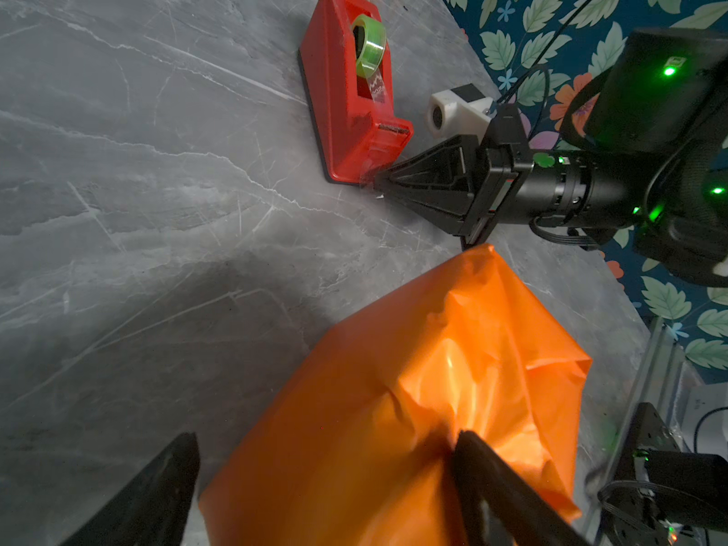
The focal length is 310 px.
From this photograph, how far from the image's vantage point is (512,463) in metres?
0.099

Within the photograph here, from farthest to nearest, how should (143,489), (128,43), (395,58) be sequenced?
(395,58)
(128,43)
(143,489)

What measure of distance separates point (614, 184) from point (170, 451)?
0.991ft

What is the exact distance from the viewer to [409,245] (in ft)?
0.972

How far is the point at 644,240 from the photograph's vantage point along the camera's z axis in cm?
25.4

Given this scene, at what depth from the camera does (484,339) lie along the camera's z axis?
10.9cm

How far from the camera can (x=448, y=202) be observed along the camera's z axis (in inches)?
9.59

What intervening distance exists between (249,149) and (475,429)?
233 millimetres

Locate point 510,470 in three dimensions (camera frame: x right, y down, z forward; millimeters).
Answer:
(35, 45, 79)

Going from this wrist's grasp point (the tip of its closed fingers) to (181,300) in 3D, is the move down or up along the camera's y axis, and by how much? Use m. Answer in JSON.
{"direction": "up", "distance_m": 0.035}

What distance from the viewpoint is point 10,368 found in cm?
12.7

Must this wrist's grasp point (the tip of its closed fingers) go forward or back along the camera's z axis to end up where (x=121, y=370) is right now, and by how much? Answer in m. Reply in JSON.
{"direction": "forward", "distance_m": 0.055}

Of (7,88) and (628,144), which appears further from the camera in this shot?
(628,144)

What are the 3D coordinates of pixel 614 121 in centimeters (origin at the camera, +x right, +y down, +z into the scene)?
(16.5, -9.4, 22.3)

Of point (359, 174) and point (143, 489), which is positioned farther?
point (359, 174)

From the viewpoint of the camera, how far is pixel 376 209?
0.288 metres

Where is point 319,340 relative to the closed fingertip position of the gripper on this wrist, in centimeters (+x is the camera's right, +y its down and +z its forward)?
(-2.3, -0.6, 12.2)

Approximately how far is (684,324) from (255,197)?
30.76 inches

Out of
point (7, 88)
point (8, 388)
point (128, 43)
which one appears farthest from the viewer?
point (128, 43)

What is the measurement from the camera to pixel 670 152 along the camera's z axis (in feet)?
0.732

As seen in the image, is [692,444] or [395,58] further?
[692,444]

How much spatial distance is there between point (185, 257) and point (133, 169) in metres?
0.065

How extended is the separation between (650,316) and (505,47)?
22.49 inches

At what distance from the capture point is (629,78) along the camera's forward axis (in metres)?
0.208

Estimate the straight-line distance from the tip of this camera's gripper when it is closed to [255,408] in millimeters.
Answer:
106

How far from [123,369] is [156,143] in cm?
14.2

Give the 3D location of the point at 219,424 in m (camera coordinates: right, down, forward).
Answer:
(-0.084, 0.081, 0.167)
